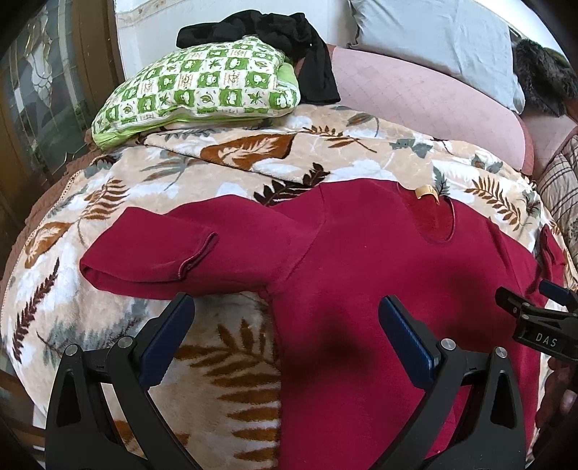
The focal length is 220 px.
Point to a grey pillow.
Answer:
(433, 39)

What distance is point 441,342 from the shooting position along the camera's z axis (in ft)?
0.211

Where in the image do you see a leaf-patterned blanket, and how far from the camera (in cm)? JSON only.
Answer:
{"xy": [119, 325], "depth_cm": 16.0}

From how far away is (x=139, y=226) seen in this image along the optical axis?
210 millimetres

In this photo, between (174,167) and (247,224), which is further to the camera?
(174,167)

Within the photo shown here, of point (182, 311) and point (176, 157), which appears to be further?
point (176, 157)

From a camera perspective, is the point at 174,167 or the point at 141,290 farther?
the point at 174,167

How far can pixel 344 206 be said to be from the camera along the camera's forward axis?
0.818 feet

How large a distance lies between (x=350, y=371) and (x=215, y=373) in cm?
10.5

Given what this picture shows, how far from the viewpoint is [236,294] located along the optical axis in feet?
0.638

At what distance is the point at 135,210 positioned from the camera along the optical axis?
0.235 m

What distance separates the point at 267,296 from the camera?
0.163m

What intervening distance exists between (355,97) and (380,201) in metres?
0.329

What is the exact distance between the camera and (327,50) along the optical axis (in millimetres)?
403

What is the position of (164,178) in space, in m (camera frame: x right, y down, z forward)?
(-0.203, -0.098, 0.323)

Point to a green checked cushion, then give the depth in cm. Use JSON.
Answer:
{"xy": [202, 86], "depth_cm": 33.2}

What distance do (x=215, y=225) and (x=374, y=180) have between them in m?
0.215

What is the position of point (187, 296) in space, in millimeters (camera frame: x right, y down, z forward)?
(-49, 29, 101)

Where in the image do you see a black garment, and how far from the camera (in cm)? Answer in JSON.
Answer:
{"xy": [310, 54], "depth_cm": 41.5}

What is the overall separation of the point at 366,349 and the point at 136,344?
0.151 m

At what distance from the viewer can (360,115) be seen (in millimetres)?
428
